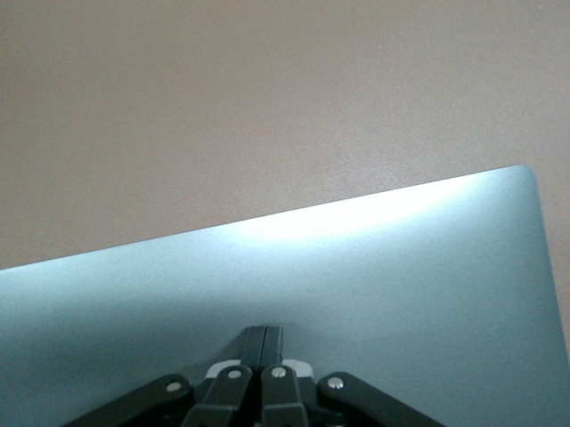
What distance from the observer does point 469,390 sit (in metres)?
0.193

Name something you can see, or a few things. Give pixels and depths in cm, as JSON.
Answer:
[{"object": "grey lid", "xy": [355, 284], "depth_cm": 19.7}]

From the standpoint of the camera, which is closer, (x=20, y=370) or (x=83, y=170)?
(x=20, y=370)

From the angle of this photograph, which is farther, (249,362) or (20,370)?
(20,370)

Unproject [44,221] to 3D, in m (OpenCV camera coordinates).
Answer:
(-0.139, 0.002, 0.195)

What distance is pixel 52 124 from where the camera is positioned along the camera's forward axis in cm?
20.4

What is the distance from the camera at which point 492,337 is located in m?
0.200

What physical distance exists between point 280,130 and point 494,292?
16.3 centimetres

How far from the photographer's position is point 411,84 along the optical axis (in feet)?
0.761

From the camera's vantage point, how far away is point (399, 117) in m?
0.227

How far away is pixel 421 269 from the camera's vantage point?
20.2 cm

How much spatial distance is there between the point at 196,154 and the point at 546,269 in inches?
9.00

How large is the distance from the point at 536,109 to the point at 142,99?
0.867 feet

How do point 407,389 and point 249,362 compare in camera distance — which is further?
point 407,389

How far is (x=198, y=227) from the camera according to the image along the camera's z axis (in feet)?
0.665

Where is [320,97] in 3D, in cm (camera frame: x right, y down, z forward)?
(2.1, -7.8, 22.4)

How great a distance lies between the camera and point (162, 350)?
0.182 m

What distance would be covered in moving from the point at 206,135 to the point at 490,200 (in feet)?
0.600
